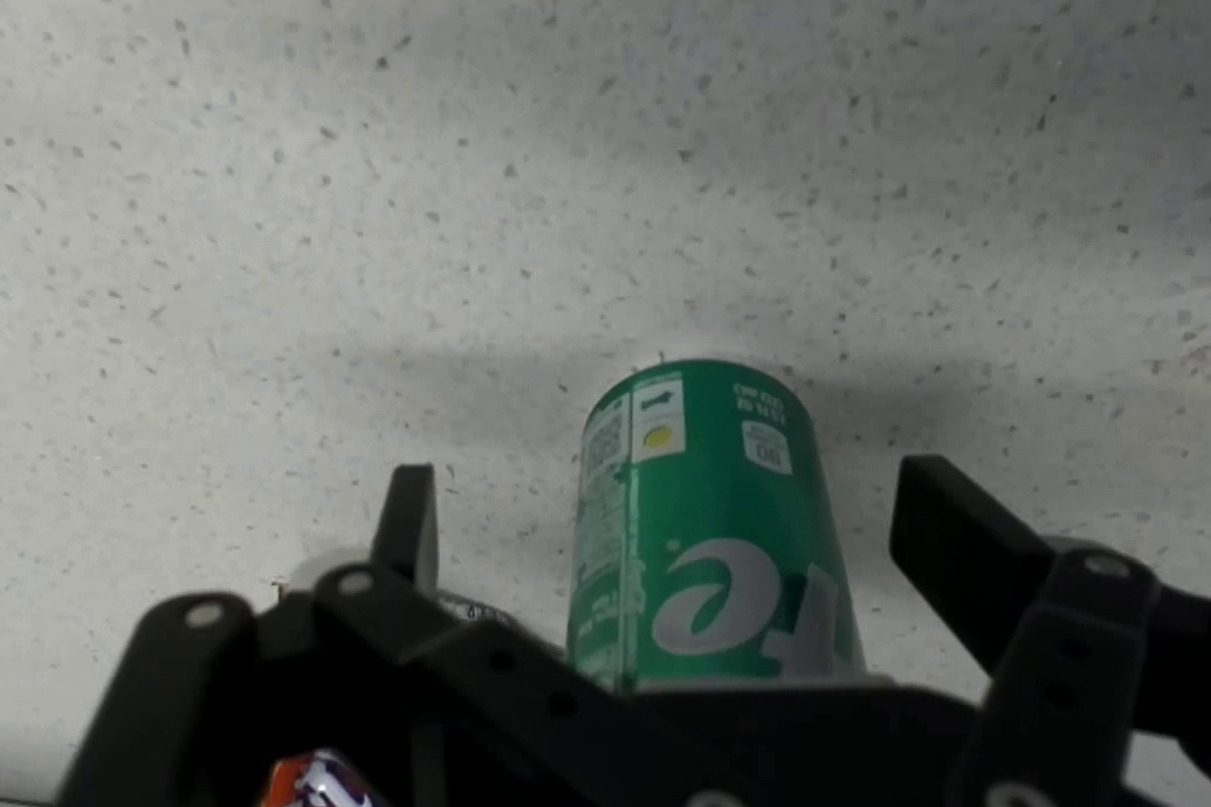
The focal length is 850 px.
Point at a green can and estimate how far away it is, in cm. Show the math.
Location: (713, 501)
Edges: (573, 530), (832, 516)
Size in pixels = sqrt((832 - 573)^2 + (530 - 516)^2) = 259 px
Real size ≈ 5.5 cm
Distance = focal length * real size / size in pixels = 850 * 5.5 / 259 = 18.1 cm
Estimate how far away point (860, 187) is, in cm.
17.3
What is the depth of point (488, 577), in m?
0.272
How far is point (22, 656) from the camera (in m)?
0.342
